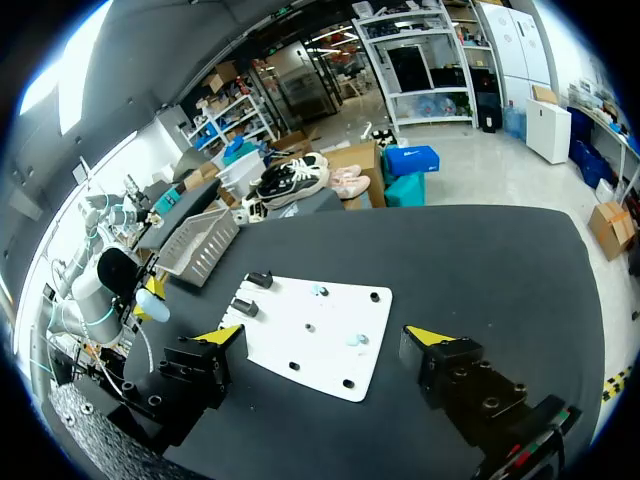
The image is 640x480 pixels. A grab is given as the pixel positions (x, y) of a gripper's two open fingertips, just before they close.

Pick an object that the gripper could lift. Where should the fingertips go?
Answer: [[240, 324], [257, 298]]

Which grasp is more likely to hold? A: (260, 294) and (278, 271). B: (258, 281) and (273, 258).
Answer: A

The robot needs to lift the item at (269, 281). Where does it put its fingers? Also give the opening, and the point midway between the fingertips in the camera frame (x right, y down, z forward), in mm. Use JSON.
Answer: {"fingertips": [[258, 298], [270, 268]], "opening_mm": 65, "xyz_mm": [-111, 59, 379]}

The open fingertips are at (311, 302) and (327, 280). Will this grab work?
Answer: Yes

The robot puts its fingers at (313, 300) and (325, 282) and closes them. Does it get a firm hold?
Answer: Yes

